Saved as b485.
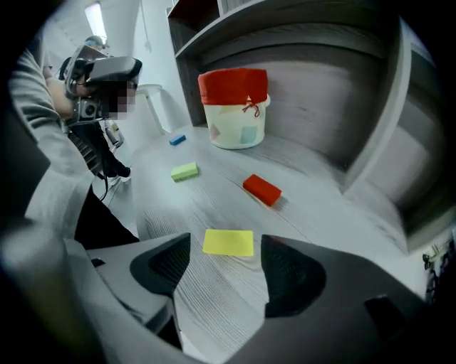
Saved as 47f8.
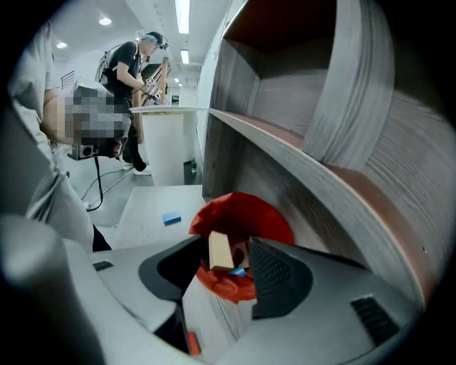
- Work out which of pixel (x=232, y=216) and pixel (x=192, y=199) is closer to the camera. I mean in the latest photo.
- Pixel (x=232, y=216).
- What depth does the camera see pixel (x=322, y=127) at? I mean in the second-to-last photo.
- 207 millimeters.
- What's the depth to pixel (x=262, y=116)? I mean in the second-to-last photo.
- 248 millimeters.
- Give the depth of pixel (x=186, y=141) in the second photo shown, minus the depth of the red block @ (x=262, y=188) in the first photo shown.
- 1067 millimeters.
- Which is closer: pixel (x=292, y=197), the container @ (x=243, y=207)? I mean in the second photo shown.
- Pixel (x=292, y=197).
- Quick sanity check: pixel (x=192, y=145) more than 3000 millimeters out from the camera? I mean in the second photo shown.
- No.
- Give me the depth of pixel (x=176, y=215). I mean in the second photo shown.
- 350 millimeters.
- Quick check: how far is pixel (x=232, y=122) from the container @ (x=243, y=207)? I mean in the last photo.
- 165 millimeters.
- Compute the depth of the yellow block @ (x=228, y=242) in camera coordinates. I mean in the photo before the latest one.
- 118 millimeters.
